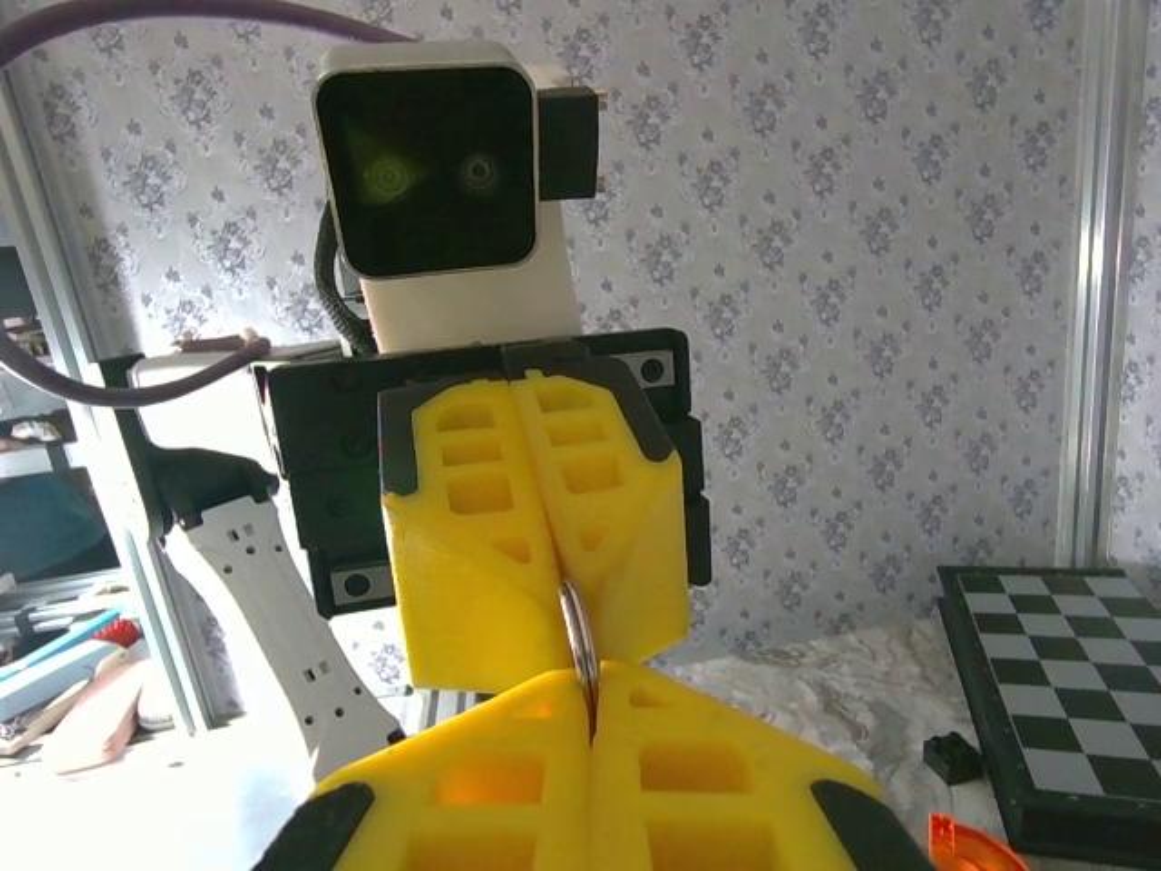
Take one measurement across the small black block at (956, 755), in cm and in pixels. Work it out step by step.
Physical size ≈ 3.6 cm
Edge pixels: (937, 774), (968, 744)
Size in the image = √((968 - 937)² + (774 - 744)²) = 43 px
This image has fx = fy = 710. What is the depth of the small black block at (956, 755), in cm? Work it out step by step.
Distance from the camera = focal length · physical size / size in the image = 710 · 3.6 / 43 = 59.4 cm
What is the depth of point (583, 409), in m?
0.135
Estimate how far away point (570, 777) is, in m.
0.065
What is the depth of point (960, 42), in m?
0.693
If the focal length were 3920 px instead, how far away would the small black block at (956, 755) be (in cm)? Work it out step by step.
Distance from the camera = focal length · physical size / size in the image = 3920 · 3.6 / 43 = 328.2 cm
